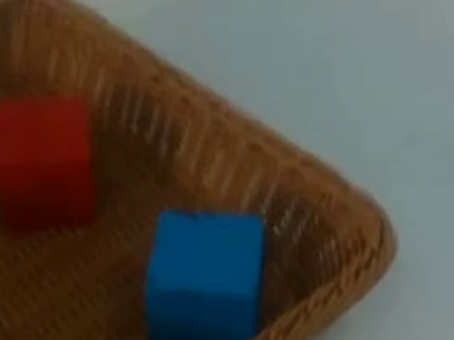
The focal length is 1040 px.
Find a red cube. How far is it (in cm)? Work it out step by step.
Location: (41, 160)
Opposite edges: (37, 96), (46, 229)
Size in the image = √((46 − 37)² + (229 − 96)²) = 133 px
Actual size ≈ 6.8 cm
Distance from the camera = focal length × actual size / size in the image = 1040 × 6.8 / 133 = 53.2 cm
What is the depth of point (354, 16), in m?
0.707
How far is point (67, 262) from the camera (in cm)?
52.7
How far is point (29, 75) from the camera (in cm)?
61.6
